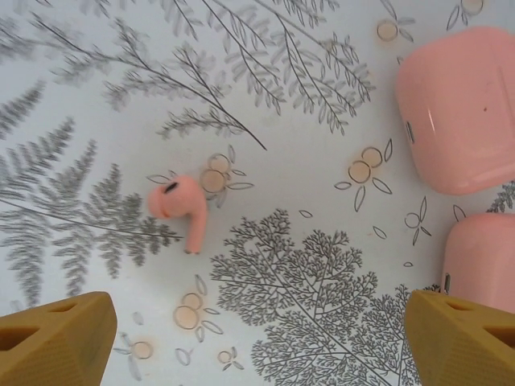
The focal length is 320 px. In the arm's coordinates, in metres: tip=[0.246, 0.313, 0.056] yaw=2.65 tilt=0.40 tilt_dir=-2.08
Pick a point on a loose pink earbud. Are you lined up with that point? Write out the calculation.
Loose pink earbud: at (179, 207)
Spot straight below the gripper: (259, 266)
Offset right in the picture ≈ -0.030 m
Offset up in the picture ≈ 0.027 m
Picture right, in the arm's axes = (cos(yaw), sin(yaw)) = (cos(2.65), sin(2.65)) = (-0.882, 0.472)
Picture up, in the arm's axes = (-sin(yaw), cos(yaw)) = (-0.472, -0.882)
Move = offset right × picture right + offset up × picture up = -0.030 × (-0.882, 0.472) + 0.027 × (-0.472, -0.882) = (0.014, -0.038) m
Target = tip + move = (0.246, 0.313) + (0.014, -0.038) = (0.260, 0.275) m
Length of the move = √(0.014² + (-0.038)²) = 0.040 m
Lined up (within 0.02 m)? 0.040 ≥ 0.02, so no
